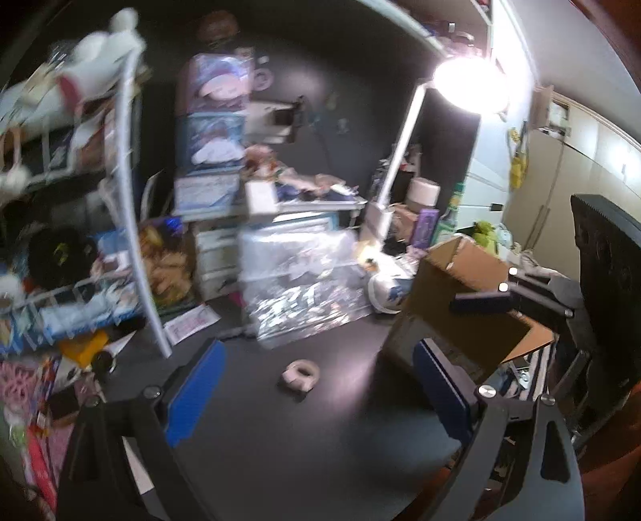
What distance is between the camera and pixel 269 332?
0.33 metres

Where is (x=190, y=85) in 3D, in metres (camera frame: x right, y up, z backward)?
(-0.170, 0.244, -0.220)

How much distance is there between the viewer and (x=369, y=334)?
0.39 metres

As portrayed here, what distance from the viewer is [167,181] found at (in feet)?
1.13

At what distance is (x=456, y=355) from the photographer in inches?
9.98

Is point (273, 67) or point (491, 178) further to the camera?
point (491, 178)

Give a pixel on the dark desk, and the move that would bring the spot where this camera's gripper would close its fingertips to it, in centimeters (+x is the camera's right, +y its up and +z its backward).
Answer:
(321, 441), offset (0.2, -15.7, -9.8)

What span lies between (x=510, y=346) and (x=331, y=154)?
1.834 ft

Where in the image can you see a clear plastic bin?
(305,281)

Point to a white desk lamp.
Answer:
(469,80)

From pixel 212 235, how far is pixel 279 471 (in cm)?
32.2

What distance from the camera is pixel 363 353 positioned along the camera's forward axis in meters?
0.35

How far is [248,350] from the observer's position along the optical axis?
1.054 feet

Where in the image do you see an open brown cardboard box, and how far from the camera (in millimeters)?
[444, 320], 254 millimeters

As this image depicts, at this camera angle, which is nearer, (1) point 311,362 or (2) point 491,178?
(1) point 311,362

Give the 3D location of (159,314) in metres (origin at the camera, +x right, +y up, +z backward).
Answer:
(-0.259, -0.071, -0.333)

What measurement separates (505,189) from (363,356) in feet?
6.33

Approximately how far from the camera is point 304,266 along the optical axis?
389 millimetres

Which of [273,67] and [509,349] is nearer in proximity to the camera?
[509,349]

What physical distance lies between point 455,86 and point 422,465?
627 mm

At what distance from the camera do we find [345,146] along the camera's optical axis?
579 millimetres

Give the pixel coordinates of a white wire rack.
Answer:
(125, 200)
